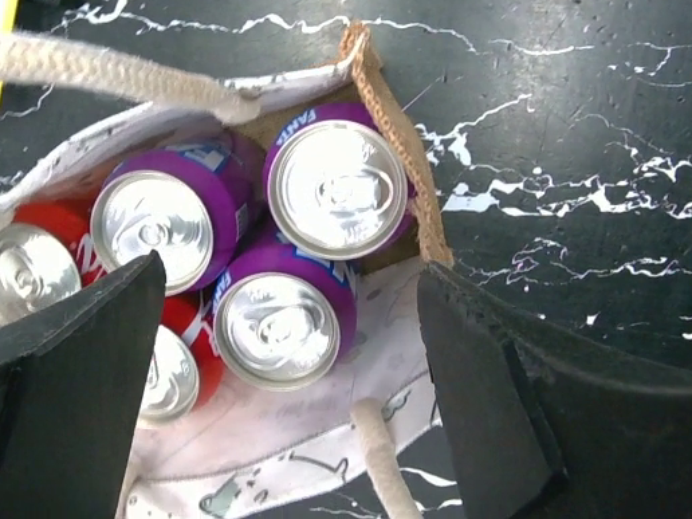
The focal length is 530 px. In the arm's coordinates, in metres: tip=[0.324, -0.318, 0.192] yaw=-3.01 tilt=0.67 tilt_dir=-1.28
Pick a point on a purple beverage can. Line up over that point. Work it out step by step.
Purple beverage can: pixel (183, 200)
Spot straight below the gripper: (309, 218)
Offset right in the image: about -0.052 m
Offset up in the image: about 0.007 m
Image right, in the arm's axes = (cos(yaw), sin(yaw)) = (cos(-3.01), sin(-3.01)) = (-0.991, -0.131)
Image up, in the arm's axes = (-sin(yaw), cos(yaw)) = (0.131, -0.991)
Move = offset right * image right + offset up * image up = -0.052 * (-0.991, -0.131) + 0.007 * (0.131, -0.991) = (0.052, 0.000) m
Goal = tip + move = (0.324, -0.318) + (0.052, 0.000) = (0.376, -0.318) m
Distance to move = sqrt(0.052^2 + 0.000^2) = 0.052 m
Already lined up (within 0.02 m)? 0.052 >= 0.02, so no
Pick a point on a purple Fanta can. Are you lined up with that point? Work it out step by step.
Purple Fanta can: pixel (337, 187)
Spot straight below the gripper: (309, 218)
Offset right in the image: about 0.011 m
Offset up in the image: about 0.014 m
Image right, in the arm's axes = (cos(yaw), sin(yaw)) = (cos(-3.01), sin(-3.01)) = (-0.991, -0.131)
Image up, in the arm's axes = (-sin(yaw), cos(yaw)) = (0.131, -0.991)
Move = offset right * image right + offset up * image up = 0.011 * (-0.991, -0.131) + 0.014 * (0.131, -0.991) = (-0.009, -0.015) m
Goal = tip + move = (0.324, -0.318) + (-0.009, -0.015) = (0.315, -0.333) m
Distance to move = sqrt((-0.009)^2 + (-0.015)^2) = 0.017 m
Lined up (within 0.02 m)? 0.017 < 0.02, so yes
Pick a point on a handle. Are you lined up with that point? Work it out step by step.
Handle: pixel (18, 58)
Spot straight below the gripper: (309, 218)
Offset right in the image: about -0.050 m
Offset up in the image: about 0.057 m
Image right, in the arm's axes = (cos(yaw), sin(yaw)) = (cos(-3.01), sin(-3.01)) = (-0.991, -0.131)
Image up, in the arm's axes = (-sin(yaw), cos(yaw)) = (0.131, -0.991)
Move = offset right * image right + offset up * image up = -0.050 * (-0.991, -0.131) + 0.057 * (0.131, -0.991) = (0.057, -0.050) m
Goal = tip + move = (0.324, -0.318) + (0.057, -0.050) = (0.381, -0.368) m
Distance to move = sqrt(0.057^2 + (-0.050)^2) = 0.076 m
Lined up (within 0.02 m)? 0.076 >= 0.02, so no
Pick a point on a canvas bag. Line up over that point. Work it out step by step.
Canvas bag: pixel (256, 451)
Spot straight below the gripper: (309, 218)
Offset right in the image: about -0.022 m
Offset up in the image: about -0.102 m
Image right, in the arm's axes = (cos(yaw), sin(yaw)) = (cos(-3.01), sin(-3.01)) = (-0.991, -0.131)
Image up, in the arm's axes = (-sin(yaw), cos(yaw)) = (0.131, -0.991)
Move = offset right * image right + offset up * image up = -0.022 * (-0.991, -0.131) + (-0.102) * (0.131, -0.991) = (0.008, 0.104) m
Goal = tip + move = (0.324, -0.318) + (0.008, 0.104) = (0.332, -0.214) m
Distance to move = sqrt(0.008^2 + 0.104^2) = 0.104 m
Already lined up (within 0.02 m)? 0.104 >= 0.02, so no
